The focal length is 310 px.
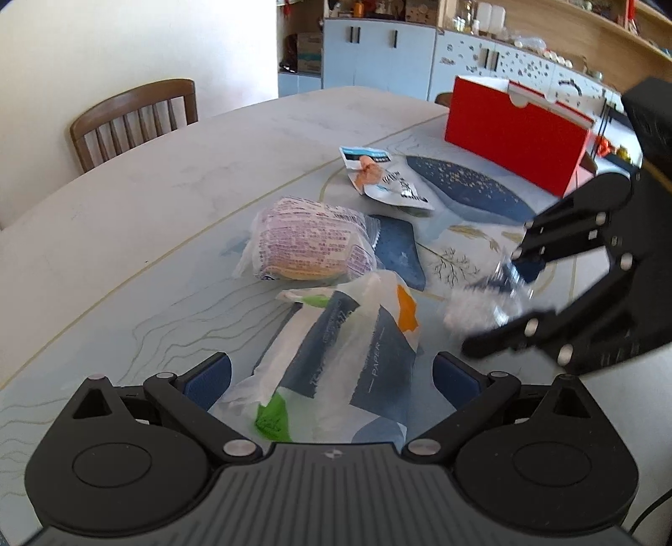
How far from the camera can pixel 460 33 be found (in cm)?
150.1

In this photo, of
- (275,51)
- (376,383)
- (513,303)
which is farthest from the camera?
(275,51)

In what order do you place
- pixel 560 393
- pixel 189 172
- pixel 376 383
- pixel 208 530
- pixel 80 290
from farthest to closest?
1. pixel 189 172
2. pixel 80 290
3. pixel 376 383
4. pixel 560 393
5. pixel 208 530

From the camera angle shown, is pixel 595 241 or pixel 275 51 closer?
pixel 595 241

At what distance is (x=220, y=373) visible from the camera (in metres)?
0.119

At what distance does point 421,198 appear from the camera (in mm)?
293

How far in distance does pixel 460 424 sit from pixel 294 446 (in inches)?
1.56

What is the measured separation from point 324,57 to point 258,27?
1.555 meters

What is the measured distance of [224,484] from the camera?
47 mm

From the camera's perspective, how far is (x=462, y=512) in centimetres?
4.0

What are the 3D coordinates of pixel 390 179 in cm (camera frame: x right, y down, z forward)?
(5.8, -10.3, 30.5)

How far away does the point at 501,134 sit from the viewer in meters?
0.373

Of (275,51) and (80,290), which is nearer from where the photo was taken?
(80,290)

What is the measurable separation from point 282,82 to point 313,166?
3.052 m

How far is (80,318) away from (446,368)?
256 millimetres

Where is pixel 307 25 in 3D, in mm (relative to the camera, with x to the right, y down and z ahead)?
(-241, -2406, 2250)

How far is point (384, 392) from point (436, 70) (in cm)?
237.9

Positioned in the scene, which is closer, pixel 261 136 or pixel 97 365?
pixel 97 365

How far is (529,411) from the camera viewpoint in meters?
0.079

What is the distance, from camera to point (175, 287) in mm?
218

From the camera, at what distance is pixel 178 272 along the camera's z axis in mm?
228

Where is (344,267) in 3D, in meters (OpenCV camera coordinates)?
(0.007, -0.009, 0.200)

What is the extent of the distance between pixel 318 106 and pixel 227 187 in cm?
33.8
